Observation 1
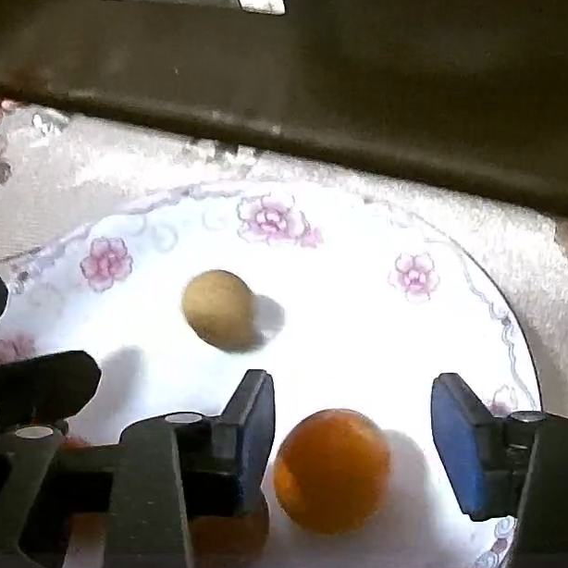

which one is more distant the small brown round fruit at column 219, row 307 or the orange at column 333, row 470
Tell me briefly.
It's the small brown round fruit.
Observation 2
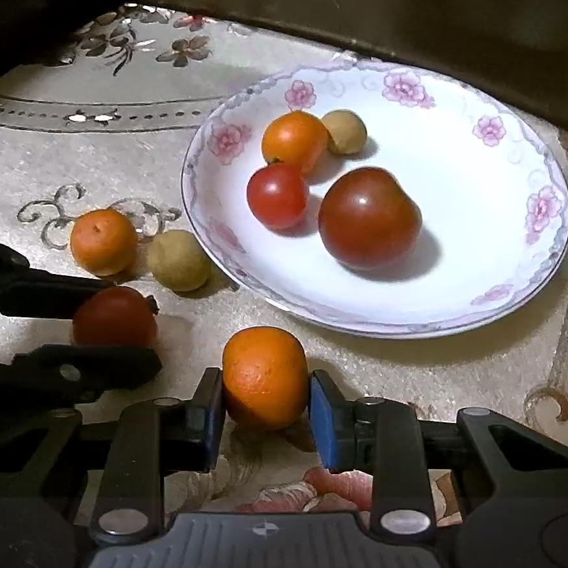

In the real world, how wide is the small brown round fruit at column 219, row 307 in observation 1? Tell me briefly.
That'd be about 2.3 centimetres.
